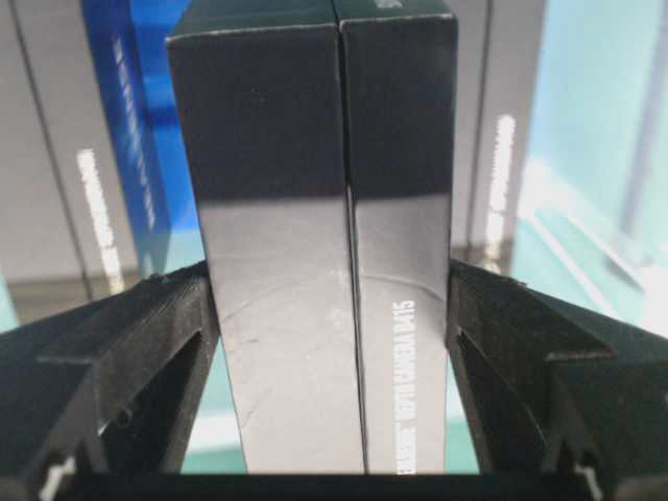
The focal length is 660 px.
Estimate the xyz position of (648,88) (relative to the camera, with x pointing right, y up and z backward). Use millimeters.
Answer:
(155, 75, -314)

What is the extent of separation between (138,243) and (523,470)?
0.610 feet

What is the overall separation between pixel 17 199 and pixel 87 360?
6.64 inches

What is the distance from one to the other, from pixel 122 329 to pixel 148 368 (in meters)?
0.01

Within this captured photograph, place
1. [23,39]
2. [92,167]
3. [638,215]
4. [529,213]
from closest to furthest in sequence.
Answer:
[23,39] → [92,167] → [638,215] → [529,213]

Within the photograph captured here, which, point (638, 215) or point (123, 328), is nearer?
point (123, 328)

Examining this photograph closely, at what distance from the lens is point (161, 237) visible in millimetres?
321

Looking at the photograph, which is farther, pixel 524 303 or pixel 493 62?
pixel 493 62

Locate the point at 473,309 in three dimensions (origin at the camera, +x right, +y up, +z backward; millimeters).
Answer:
(29, -12, -130)

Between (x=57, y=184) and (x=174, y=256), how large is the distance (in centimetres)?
12.8

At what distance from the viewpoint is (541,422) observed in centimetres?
9.7

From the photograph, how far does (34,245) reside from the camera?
252mm

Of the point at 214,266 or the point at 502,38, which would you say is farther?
the point at 502,38

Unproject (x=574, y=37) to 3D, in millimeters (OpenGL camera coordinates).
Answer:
(120, 100, -317)

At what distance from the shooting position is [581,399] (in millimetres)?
87

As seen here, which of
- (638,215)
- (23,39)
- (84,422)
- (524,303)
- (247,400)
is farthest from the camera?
(638,215)

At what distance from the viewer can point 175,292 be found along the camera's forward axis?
0.427ft

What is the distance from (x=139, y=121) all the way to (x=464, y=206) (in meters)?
0.14

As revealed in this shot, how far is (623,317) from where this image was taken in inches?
11.06

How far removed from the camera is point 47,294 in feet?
0.86

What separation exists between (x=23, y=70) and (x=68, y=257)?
0.07 meters

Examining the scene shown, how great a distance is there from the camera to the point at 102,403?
3.86 inches

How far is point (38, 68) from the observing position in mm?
219
